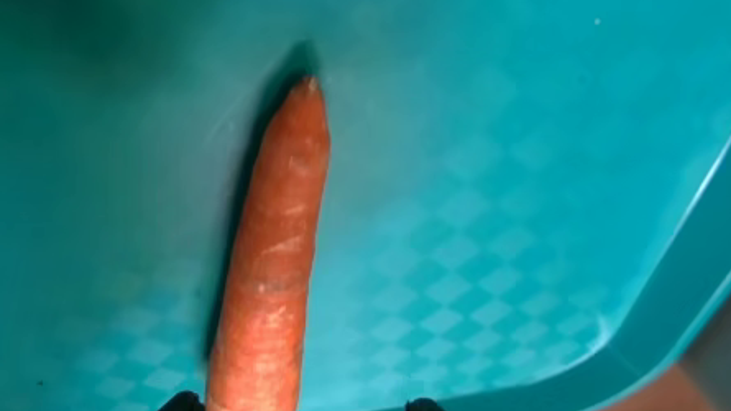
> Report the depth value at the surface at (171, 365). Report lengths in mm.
Around 173 millimetres.
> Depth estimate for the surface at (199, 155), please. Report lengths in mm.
The surface at (199, 155) sits about 120 millimetres away.
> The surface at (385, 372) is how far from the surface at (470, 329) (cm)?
Best guess: 4 centimetres.
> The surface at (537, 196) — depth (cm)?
Close to 15 centimetres.
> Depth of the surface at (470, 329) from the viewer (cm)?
About 19 centimetres from the camera.
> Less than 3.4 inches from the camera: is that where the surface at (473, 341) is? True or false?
False
